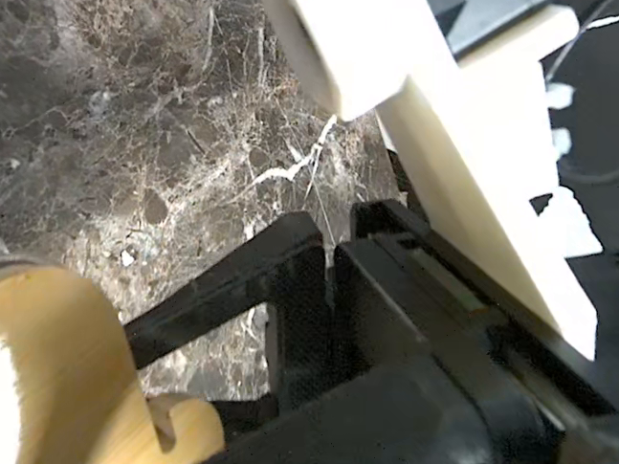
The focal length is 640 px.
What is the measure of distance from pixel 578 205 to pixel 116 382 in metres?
0.56

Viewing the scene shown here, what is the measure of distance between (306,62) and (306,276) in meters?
0.07

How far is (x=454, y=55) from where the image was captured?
0.12 m

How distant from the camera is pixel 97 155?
11.20 inches

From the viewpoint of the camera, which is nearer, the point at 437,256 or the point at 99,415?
the point at 99,415

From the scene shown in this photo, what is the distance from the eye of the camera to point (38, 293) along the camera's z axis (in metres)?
0.12

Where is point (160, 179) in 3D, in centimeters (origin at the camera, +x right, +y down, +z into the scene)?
(-7.6, -2.6, 31.9)

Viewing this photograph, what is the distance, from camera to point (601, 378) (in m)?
0.12

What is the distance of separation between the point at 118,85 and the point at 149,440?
7.85 inches

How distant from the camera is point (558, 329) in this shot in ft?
0.43

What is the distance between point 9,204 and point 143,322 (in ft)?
0.37

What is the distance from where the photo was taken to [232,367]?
350 millimetres

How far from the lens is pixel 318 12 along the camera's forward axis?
0.10 meters

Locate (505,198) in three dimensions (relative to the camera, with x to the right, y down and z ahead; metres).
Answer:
(0.035, -0.007, 0.124)

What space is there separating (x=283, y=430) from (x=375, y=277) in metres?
0.04

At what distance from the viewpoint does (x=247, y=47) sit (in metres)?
0.40

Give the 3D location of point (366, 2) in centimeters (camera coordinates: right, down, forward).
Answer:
(0.9, -3.6, 10.4)

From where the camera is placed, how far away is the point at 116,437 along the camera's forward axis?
135 millimetres

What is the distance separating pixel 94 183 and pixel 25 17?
0.07 m
